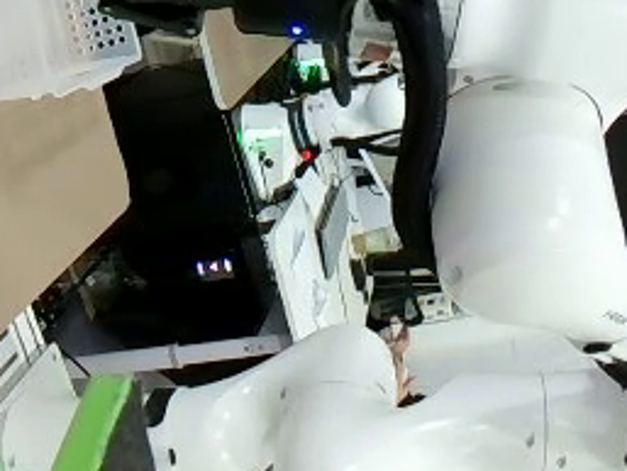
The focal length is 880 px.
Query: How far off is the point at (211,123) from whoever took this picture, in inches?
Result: Roughly 79.1 in.
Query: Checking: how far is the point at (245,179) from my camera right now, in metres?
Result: Roughly 1.887 m.
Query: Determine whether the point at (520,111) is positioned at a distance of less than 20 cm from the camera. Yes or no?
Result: No.
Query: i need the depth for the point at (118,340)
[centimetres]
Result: Roughly 243.1 cm.
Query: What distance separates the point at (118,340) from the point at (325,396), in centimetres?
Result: Roughly 174.2 cm.
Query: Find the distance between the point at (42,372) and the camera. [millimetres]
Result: Roughly 938 mm.
